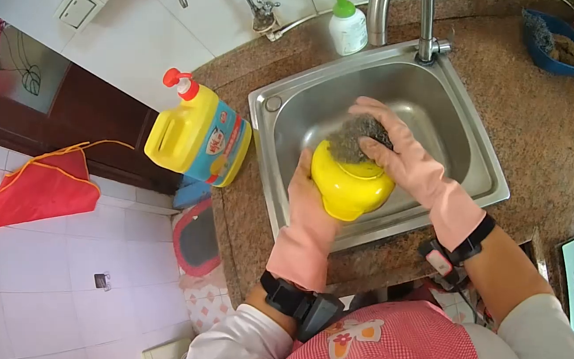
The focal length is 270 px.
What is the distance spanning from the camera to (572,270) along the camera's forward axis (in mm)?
259

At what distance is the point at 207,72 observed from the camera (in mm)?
592

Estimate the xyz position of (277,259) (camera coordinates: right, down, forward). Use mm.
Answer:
(-13, 96, 316)

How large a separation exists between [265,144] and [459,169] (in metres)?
0.444

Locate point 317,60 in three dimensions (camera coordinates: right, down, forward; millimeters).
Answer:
(59, -271, 568)

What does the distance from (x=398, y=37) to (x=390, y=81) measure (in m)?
0.132

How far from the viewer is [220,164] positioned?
496mm

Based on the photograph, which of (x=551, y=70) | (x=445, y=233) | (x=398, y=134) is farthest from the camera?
(x=551, y=70)

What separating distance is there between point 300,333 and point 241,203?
30.7 cm

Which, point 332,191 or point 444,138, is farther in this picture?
point 444,138

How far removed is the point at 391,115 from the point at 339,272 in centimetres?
27.9

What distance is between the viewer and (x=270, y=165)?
0.546 metres

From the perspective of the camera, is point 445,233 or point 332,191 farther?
point 332,191

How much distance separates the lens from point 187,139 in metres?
0.406

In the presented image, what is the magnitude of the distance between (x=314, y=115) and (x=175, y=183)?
1151 millimetres

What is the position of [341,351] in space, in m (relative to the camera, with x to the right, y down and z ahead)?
(0.046, 0.161, 0.213)

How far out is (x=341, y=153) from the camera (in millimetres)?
319

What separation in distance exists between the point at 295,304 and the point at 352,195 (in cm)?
15.1

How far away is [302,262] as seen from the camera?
0.304 metres

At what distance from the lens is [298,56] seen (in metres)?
0.591

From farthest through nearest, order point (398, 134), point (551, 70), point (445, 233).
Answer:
1. point (551, 70)
2. point (398, 134)
3. point (445, 233)

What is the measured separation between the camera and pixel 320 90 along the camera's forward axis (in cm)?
60.8

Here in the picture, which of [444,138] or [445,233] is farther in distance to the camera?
[444,138]
